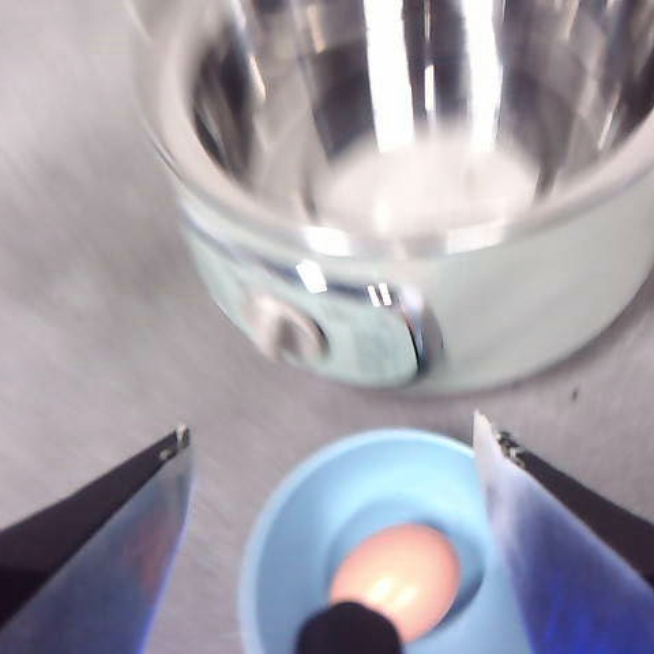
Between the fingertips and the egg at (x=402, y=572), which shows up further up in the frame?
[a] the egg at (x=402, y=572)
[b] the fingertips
b
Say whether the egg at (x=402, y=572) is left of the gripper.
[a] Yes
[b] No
b
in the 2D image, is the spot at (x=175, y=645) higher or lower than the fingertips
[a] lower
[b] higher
a
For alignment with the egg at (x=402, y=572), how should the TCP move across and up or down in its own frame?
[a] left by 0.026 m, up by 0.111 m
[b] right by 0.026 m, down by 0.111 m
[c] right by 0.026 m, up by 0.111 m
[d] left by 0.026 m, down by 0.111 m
b
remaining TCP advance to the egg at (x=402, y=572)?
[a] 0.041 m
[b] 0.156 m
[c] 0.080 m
c
